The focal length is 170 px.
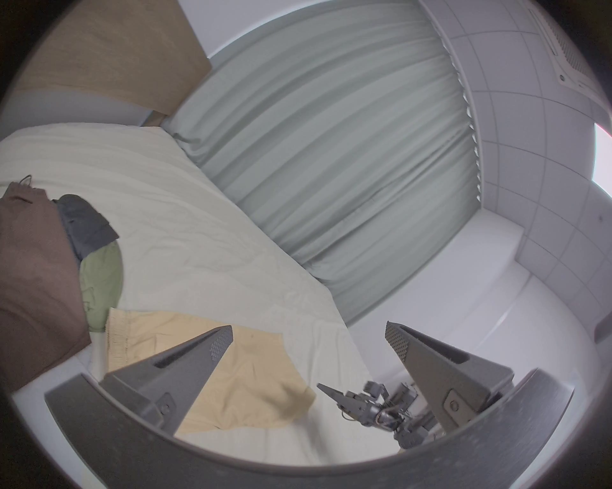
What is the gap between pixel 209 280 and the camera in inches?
16.86

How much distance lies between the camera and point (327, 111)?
2.912 ft

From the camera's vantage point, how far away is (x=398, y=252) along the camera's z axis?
5.490ft

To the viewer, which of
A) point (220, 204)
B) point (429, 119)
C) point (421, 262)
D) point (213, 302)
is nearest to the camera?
point (213, 302)

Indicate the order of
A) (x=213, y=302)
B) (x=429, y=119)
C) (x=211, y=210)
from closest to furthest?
(x=213, y=302) → (x=211, y=210) → (x=429, y=119)

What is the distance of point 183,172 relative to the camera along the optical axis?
2.116 feet

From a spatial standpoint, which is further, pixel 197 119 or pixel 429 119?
pixel 429 119

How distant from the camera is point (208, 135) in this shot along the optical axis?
800 mm

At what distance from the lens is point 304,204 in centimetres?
119.7

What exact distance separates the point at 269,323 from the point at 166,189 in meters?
0.61

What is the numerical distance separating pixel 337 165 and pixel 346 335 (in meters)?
1.28

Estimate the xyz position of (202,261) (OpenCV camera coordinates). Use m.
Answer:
(-0.314, 0.048, 0.451)

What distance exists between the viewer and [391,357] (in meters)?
1.67

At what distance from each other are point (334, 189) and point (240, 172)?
26.57 inches

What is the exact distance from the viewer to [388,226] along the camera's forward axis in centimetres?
145.7

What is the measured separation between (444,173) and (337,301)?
181.3cm

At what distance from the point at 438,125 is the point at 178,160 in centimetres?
204.7

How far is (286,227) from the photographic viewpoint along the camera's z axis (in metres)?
1.27

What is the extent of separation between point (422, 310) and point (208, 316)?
2285 millimetres

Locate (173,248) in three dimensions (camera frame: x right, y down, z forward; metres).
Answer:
(-0.358, 0.008, 0.376)

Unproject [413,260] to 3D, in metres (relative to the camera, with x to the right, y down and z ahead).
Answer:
(1.313, 0.183, 1.799)

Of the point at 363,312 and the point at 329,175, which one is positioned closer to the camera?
the point at 329,175
